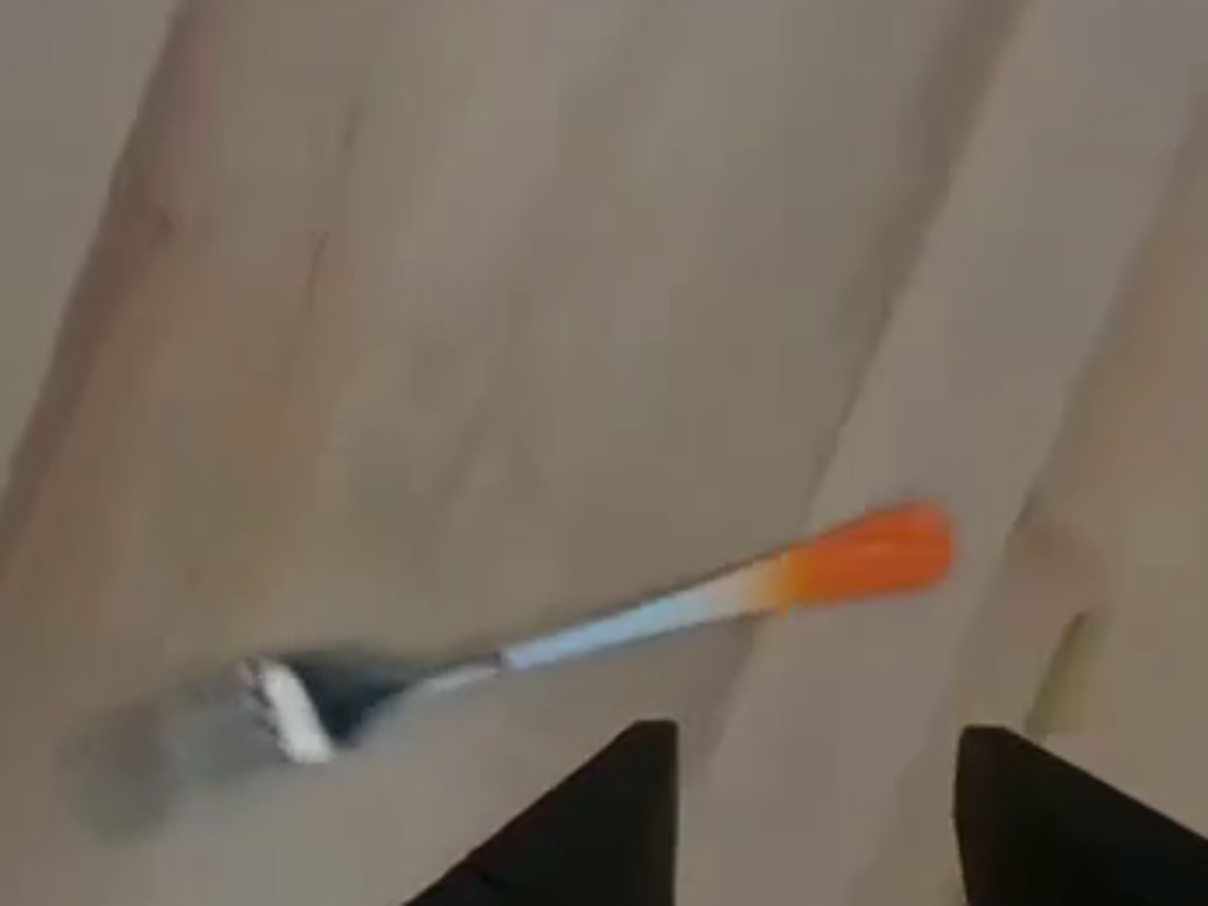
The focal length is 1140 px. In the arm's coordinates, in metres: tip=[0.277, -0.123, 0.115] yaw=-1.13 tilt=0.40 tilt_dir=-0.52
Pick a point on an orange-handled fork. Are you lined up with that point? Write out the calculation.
Orange-handled fork: at (551, 638)
Going straight down, the gripper lands at: (582, 613)
Gap right in the image ≈ -0.006 m
Gap up in the image ≈ -0.005 m
Image right, in the arm's axes = (cos(yaw), sin(yaw)) = (cos(-1.13), sin(-1.13)) = (0.427, -0.904)
Image up, in the arm's axes = (-sin(yaw), cos(yaw)) = (0.904, 0.427)
Move = gap right * image right + gap up * image up = -0.006 * (0.427, -0.904) + (-0.005) * (0.904, 0.427) = (-0.007, 0.003) m
Goal = tip + move = (0.277, -0.123) + (-0.007, 0.003) = (0.270, -0.120) m
Distance to move = sqrt((-0.007)^2 + 0.003^2) = 0.008 m
Lined up (within 0.02 m)? 0.008 < 0.02, so yes
